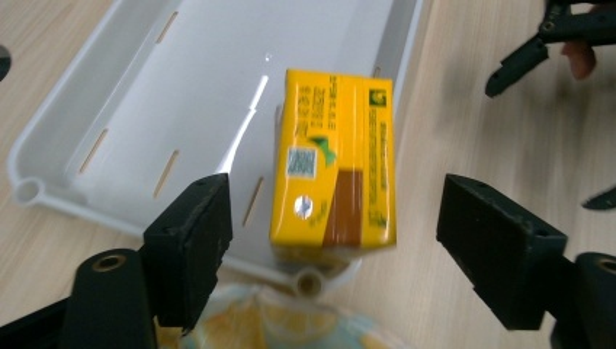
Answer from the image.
Compute the depth of the yellow drink carton at <334, 159> in camera coordinates. Use metres. Answer in a sentence.

The yellow drink carton at <334, 159> appears at a camera distance of 0.105 m.

What is the distance between the camera and the spot at pixel <472, 138> (metres)? Answer in a sentence.

The spot at pixel <472, 138> appears at a camera distance of 0.236 m.

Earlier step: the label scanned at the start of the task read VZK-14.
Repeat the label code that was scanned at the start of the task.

VZK-14

What is the direct line distance between the spot at pixel <544, 288> and the white tray at <66, 115> (metres)? Answer in a sentence.

The distance from the spot at pixel <544, 288> to the white tray at <66, 115> is 0.255 m.

hey which is further back, the white tray at <66, 115> or the spot at pixel <517, 131>
Answer in a sentence.

Of the pair the white tray at <66, 115> and the spot at pixel <517, 131>, the one farther out is the spot at pixel <517, 131>.

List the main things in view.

Yellow carton, white slotted tray, black gripper jaws, wooden surface, patterned item

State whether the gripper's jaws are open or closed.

The gripper is open.

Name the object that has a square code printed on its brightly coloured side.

It is a yellow carton with a brown patch and printed text.

